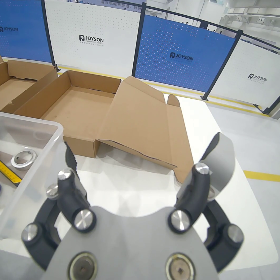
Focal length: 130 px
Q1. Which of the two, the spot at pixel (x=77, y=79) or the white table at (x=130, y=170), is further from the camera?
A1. the spot at pixel (x=77, y=79)

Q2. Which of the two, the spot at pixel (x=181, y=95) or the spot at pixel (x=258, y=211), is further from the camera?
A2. the spot at pixel (x=181, y=95)

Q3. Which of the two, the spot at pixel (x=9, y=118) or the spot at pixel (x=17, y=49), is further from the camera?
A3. the spot at pixel (x=17, y=49)

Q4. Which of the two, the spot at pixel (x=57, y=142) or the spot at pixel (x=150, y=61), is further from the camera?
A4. the spot at pixel (x=150, y=61)

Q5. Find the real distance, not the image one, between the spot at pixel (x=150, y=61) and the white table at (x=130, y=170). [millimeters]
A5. roughly 2317 mm

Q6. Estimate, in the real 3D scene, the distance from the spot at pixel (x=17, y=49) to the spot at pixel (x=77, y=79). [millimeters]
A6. roughly 2941 mm

